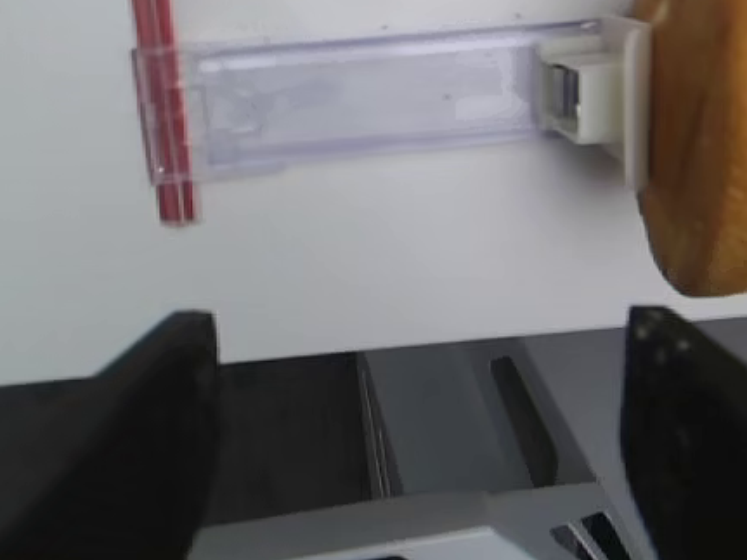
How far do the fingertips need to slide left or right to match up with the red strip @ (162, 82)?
The side-to-side move that centers the gripper on the red strip @ (162, 82) is 7.2cm left.

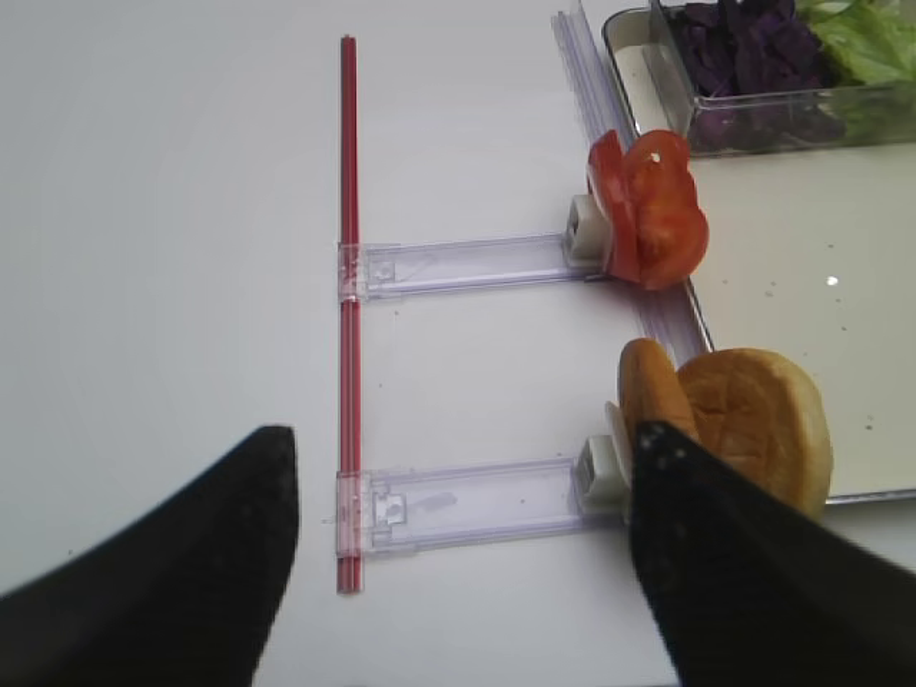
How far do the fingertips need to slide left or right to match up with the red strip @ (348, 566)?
The side-to-side move that centers the gripper on the red strip @ (348, 566) is 5.0cm left.

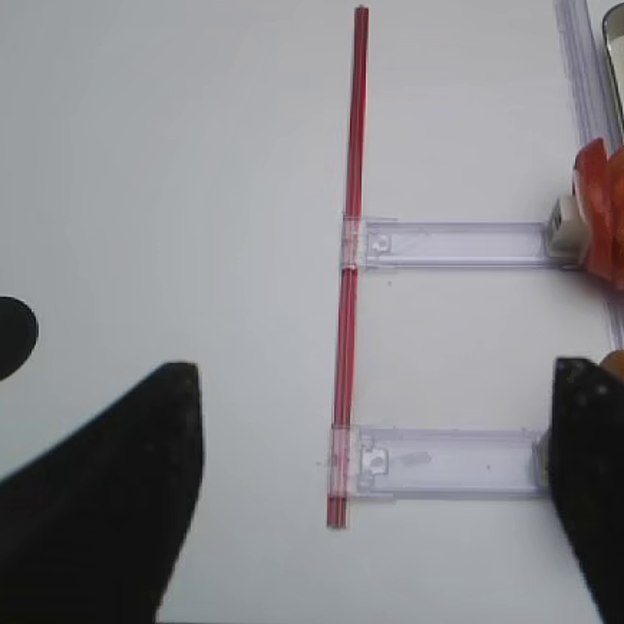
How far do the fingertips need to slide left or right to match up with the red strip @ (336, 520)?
The side-to-side move that centers the gripper on the red strip @ (336, 520) is 1.8cm left.

